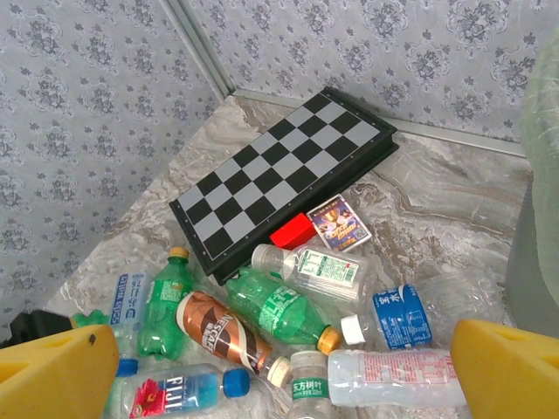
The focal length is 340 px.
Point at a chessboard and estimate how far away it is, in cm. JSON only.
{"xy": [279, 178], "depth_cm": 54.0}
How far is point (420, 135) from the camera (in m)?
0.544
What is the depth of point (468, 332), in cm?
8.6
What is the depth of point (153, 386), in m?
0.410
